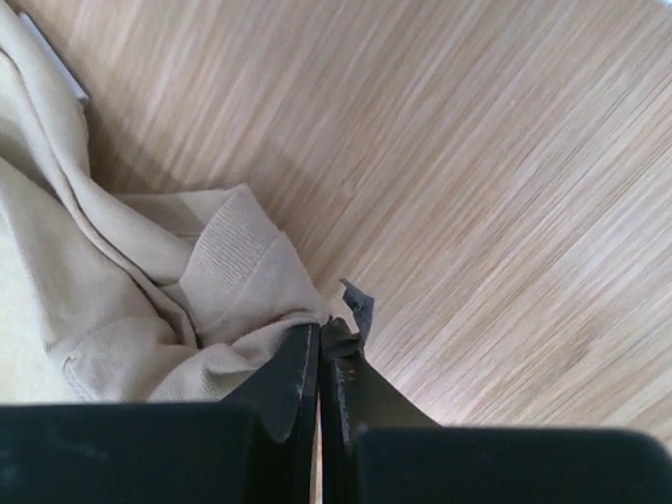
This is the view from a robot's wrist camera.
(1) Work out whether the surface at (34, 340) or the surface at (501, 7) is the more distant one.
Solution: surface at (34, 340)
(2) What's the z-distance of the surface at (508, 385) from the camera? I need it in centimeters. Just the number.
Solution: 17.5
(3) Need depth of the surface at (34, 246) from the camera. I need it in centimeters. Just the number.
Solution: 17.0
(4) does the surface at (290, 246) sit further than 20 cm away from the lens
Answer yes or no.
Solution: no
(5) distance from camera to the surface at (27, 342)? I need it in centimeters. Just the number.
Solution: 21.1
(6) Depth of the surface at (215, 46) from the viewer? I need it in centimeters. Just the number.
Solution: 15.7
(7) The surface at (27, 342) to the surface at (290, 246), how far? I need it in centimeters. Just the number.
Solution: 13.1
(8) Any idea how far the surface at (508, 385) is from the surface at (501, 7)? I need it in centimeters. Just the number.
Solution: 11.6
